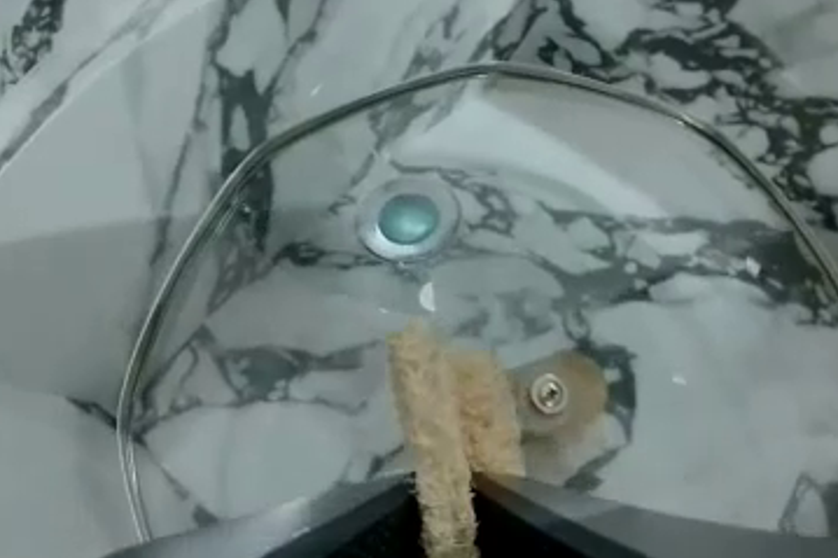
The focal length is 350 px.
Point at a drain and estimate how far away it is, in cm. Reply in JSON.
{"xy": [409, 215], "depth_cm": 20.0}
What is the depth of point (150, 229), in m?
0.116
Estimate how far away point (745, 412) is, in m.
0.158
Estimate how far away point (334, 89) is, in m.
0.146
